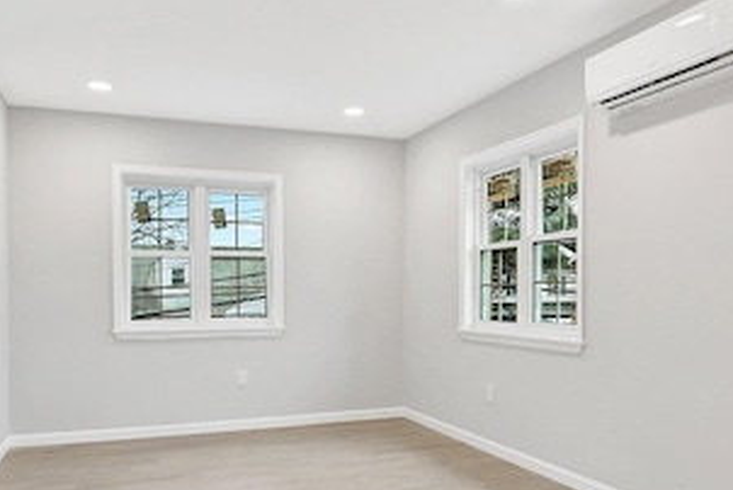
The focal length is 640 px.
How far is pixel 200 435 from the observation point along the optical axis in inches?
191

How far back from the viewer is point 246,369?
16.7 feet

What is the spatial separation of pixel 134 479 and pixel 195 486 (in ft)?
1.40

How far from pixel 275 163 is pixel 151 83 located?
4.34ft

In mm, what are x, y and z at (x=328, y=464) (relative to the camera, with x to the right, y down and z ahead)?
(-245, 1435, 4011)

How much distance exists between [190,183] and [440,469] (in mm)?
2974

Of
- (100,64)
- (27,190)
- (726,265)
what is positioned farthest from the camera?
(27,190)

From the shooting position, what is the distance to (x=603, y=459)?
335 centimetres

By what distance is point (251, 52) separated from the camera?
145 inches

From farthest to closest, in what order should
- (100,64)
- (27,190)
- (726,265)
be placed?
(27,190) → (100,64) → (726,265)

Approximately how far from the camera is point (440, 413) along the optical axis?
499 centimetres

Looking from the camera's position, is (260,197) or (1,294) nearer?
(1,294)

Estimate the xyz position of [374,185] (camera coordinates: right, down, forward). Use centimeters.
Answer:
(7, -50, 564)

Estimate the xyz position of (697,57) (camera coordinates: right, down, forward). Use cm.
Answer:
(138, -77, 274)

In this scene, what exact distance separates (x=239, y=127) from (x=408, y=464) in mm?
2974

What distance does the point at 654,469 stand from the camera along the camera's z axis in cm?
304

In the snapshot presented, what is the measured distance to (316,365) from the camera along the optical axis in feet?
17.5

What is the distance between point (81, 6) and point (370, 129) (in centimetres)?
270

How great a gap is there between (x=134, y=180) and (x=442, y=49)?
2.71 m

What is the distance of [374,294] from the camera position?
5.56 metres

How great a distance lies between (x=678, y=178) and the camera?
3.04 metres

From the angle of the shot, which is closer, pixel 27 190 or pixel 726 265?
pixel 726 265

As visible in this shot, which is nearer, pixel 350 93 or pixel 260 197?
pixel 350 93
